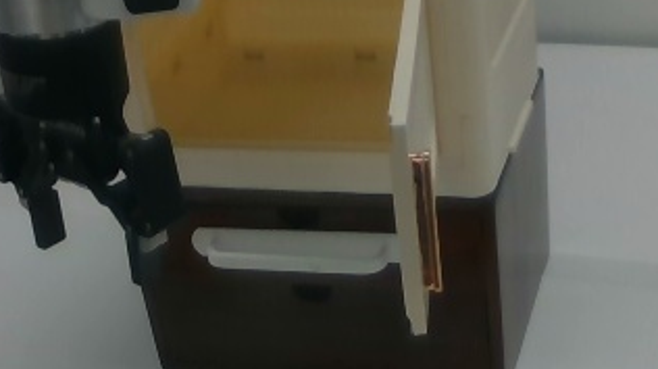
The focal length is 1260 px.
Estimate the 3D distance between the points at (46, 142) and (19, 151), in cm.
7.3
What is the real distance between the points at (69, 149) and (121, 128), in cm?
3.4
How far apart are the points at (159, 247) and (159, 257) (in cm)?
0.7
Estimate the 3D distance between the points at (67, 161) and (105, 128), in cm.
3.6
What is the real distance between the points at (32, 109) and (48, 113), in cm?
1.1
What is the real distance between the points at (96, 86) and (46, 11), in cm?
5.7
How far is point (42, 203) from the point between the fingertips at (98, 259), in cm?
5.4
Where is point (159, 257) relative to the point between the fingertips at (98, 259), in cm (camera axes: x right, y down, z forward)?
4.5, 0.0, -3.8
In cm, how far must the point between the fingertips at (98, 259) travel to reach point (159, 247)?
6.1
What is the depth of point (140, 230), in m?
0.78
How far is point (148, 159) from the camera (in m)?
0.75
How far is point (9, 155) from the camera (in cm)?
83.0
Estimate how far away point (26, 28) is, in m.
0.71
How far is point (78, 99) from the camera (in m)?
0.74
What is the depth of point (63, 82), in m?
0.73
